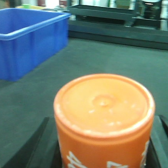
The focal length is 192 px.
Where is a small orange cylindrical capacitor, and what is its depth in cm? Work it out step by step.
Location: (104, 118)
Edges: (56, 124), (152, 124)
Size in pixels = 152 - 56 = 96 px
Real size ~ 4.2 cm
Distance = focal length * real size / size in pixels = 192 * 4.2 / 96 = 8.4 cm
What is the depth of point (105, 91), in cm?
9.9
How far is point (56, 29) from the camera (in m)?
0.91
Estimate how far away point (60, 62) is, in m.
0.87
